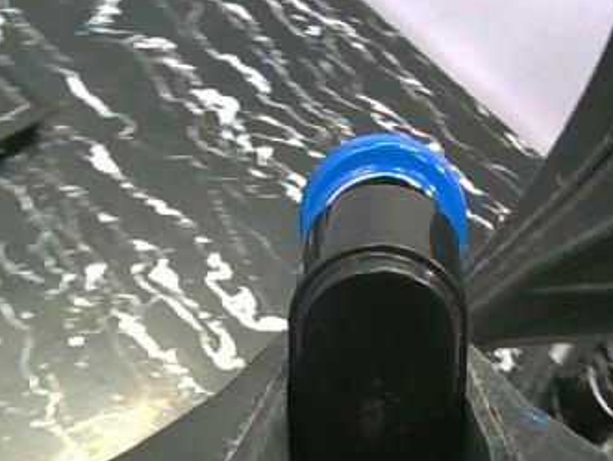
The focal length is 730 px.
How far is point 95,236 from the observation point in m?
0.550

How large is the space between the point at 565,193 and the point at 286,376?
0.378 ft

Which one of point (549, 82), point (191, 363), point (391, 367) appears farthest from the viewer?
point (549, 82)

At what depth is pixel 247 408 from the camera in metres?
0.103

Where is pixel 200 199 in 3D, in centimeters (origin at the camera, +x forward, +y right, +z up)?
(60.1, -8.3, 2.5)

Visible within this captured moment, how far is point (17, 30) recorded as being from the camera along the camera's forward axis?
0.633 metres

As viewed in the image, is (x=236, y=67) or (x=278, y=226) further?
(x=236, y=67)

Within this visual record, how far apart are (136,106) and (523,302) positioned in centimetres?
48.6

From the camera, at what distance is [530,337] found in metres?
0.217

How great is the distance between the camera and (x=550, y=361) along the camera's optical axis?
62.7cm

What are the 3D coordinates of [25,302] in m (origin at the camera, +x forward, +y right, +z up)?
(0.505, -0.187, -0.049)

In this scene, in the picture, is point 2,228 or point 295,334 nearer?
point 295,334

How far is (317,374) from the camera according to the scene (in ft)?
0.376

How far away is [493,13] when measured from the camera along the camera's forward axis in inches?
30.33

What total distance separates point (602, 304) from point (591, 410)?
1.293 ft

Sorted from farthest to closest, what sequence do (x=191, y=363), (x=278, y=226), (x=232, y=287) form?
(x=278, y=226) > (x=232, y=287) > (x=191, y=363)

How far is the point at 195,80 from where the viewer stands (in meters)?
0.671

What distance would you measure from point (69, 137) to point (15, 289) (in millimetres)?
140

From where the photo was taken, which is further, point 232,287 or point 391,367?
point 232,287

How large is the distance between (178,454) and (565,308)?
156 millimetres

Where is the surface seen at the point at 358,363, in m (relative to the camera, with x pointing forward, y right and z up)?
(0.113, 0.008, -0.021)

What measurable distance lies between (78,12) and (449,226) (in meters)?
0.611

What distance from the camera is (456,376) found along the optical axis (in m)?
0.114
